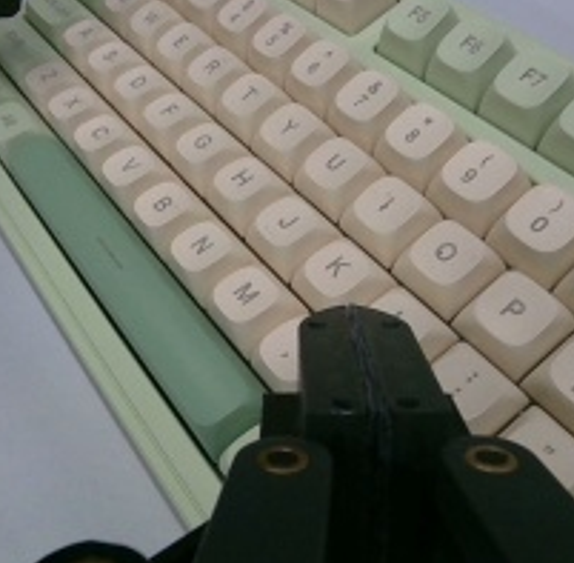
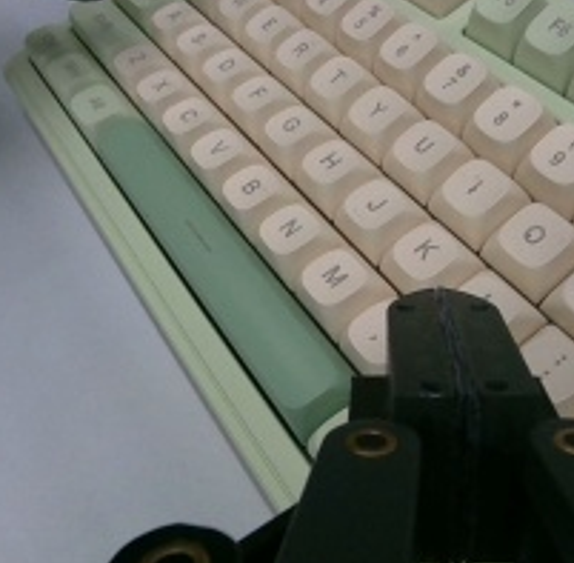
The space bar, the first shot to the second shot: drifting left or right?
right
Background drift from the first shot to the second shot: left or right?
right
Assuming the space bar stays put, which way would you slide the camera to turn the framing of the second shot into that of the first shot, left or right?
right
